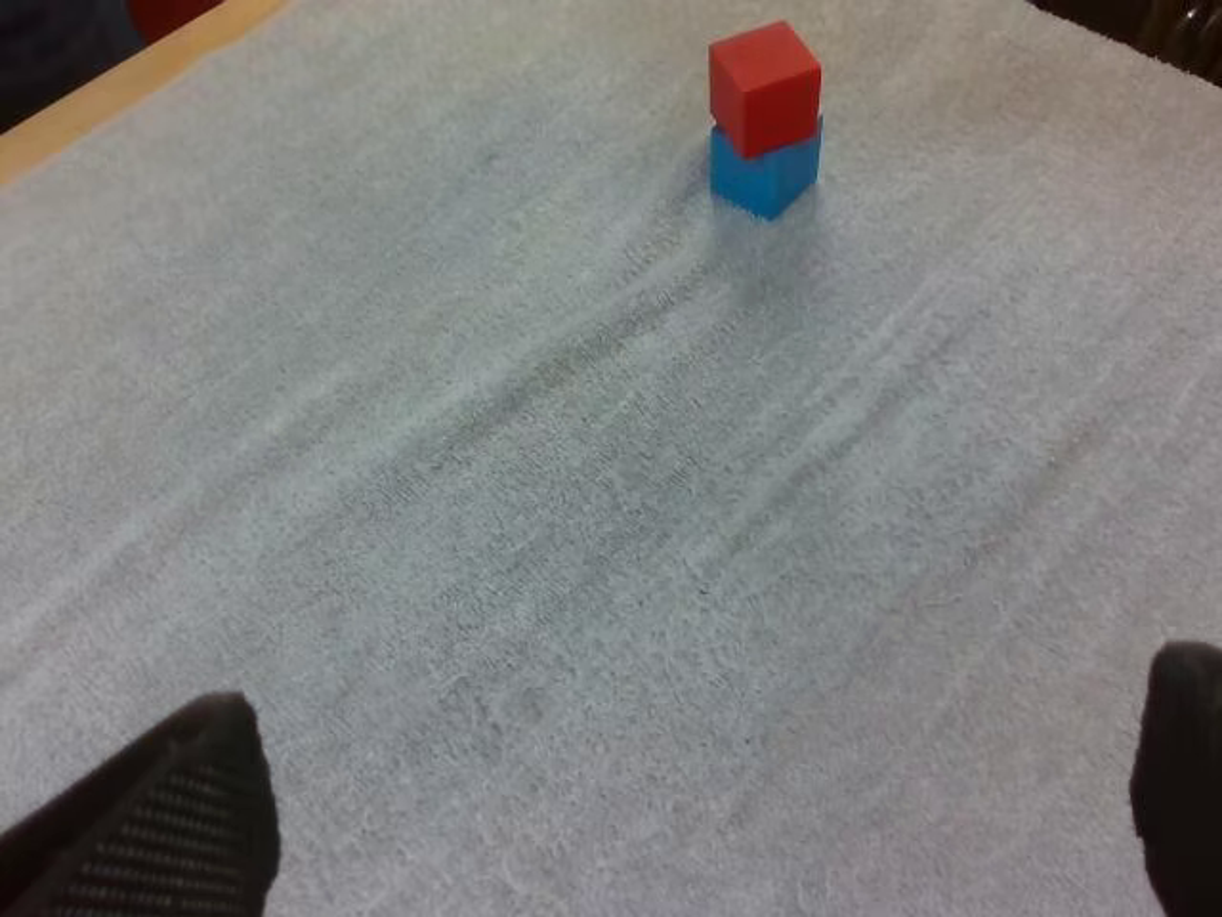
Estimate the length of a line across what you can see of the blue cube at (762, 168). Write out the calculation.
True span ≈ 5.4 cm
Opposite edges: (711, 168), (818, 168)
Span in the image = 818 - 711 = 107 px
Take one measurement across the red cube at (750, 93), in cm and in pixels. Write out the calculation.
True span ≈ 5.7 cm
Opposite edges: (710, 107), (819, 71)
Span in the image = √((819 - 710)² + (107 - 71)²) = 115 px
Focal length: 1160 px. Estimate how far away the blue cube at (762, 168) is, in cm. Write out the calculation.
Depth = focal length · true span / span in the image = 1160 · 5.4 / 107 = 58.5 cm
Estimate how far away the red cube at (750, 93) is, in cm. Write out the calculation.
Depth = focal length · true span / span in the image = 1160 · 5.7 / 115 = 57.5 cm
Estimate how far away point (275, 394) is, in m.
0.537
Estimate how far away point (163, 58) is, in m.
0.690
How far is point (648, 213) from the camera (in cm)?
59.3
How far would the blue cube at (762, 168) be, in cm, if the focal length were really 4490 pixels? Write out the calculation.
Depth = focal length · true span / span in the image = 4490 · 5.4 / 107 = 226.6 cm
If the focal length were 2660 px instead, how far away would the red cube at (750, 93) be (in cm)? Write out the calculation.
Depth = focal length · true span / span in the image = 2660 · 5.7 / 115 = 131.8 cm
